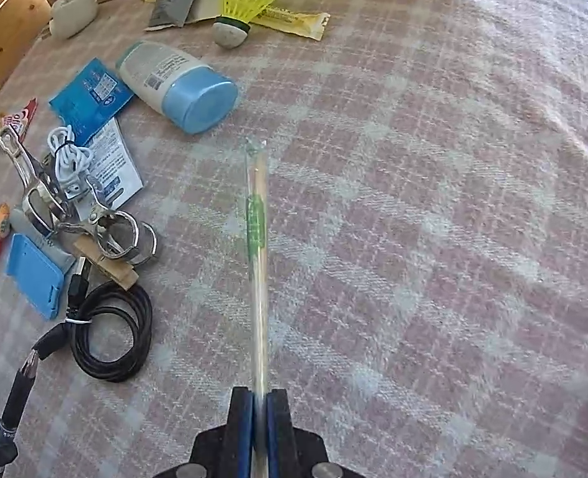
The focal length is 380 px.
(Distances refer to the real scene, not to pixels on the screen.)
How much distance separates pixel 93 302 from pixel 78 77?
254 mm

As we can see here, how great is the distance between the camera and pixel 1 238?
261 millimetres

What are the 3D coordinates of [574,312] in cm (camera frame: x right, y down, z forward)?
(13.3, 2.8, 14.2)

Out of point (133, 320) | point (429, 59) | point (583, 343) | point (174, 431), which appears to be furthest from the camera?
point (429, 59)

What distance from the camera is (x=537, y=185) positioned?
6.63 inches

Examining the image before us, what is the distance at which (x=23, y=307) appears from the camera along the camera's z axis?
9.21 inches

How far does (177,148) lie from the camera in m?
0.239

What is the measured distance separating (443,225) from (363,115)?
0.257ft

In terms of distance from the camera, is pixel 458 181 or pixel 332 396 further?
pixel 458 181

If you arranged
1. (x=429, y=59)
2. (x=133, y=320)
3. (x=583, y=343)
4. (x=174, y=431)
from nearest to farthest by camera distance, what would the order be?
(x=583, y=343) < (x=174, y=431) < (x=133, y=320) < (x=429, y=59)

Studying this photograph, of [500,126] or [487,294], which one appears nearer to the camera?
[487,294]

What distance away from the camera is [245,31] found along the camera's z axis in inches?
9.88

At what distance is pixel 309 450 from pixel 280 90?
0.692ft

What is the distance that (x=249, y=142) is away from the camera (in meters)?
0.220

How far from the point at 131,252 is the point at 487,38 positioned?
26.4 centimetres

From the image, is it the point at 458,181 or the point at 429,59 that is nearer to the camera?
the point at 458,181

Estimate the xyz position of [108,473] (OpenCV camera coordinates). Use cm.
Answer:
(-10.5, 13.2, 17.0)

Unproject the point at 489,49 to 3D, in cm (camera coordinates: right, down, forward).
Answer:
(12.9, -12.9, 20.7)

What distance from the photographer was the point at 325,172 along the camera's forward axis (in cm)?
20.2

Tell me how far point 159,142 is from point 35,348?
160 millimetres

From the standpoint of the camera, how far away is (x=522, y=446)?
12.7 cm

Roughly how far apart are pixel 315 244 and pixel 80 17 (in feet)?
1.392

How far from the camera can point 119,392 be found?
7.36 inches
